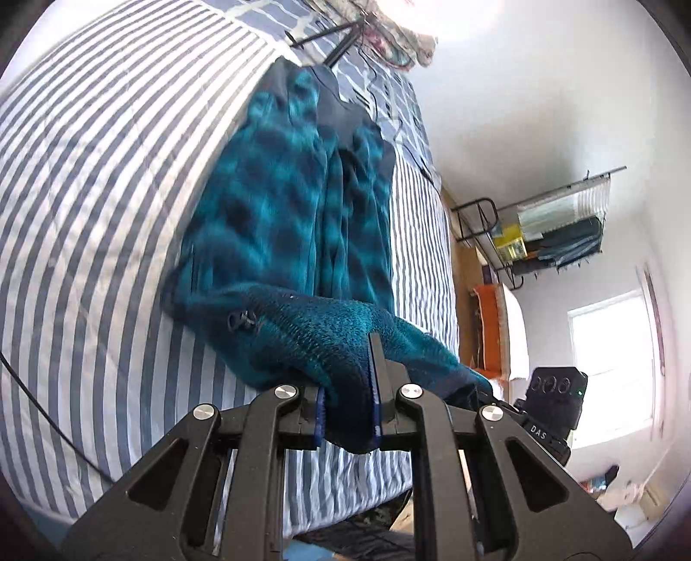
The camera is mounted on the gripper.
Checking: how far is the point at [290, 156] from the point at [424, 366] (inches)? 11.0 inches
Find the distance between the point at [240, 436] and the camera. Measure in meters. 0.064 meters
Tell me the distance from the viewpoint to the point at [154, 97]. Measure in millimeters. 211 millimeters
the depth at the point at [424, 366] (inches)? 5.1 inches
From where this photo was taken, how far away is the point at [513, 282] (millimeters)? 2952 millimeters
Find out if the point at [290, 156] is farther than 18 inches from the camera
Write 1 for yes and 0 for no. 0
